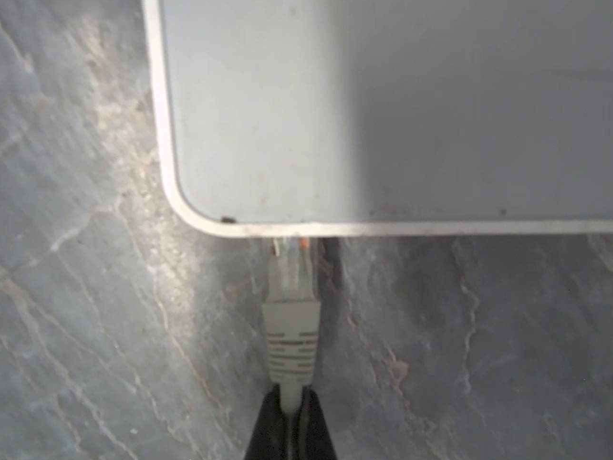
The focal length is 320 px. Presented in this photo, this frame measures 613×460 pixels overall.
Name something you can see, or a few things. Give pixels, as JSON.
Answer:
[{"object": "plug", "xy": [290, 269]}]

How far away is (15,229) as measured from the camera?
77 millimetres

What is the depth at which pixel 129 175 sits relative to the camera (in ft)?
0.247

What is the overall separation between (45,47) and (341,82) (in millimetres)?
65

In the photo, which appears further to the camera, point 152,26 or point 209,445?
point 209,445

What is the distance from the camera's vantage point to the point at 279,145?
6.4 centimetres

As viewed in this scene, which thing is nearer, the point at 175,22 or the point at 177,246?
the point at 175,22

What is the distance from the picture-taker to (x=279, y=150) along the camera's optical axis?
0.212ft

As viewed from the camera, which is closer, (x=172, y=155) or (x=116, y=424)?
(x=172, y=155)

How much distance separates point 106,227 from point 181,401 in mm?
54

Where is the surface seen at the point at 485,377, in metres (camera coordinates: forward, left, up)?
(0.101, -0.054, -0.042)

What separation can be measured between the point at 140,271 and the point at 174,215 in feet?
0.058

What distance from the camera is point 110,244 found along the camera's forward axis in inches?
3.14

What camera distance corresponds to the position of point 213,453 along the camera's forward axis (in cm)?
10.2

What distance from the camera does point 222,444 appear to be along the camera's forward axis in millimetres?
101

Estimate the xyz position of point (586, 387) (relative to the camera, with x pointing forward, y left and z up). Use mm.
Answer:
(105, -86, -46)

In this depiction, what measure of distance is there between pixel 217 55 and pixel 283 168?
24mm

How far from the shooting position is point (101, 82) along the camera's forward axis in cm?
6.9
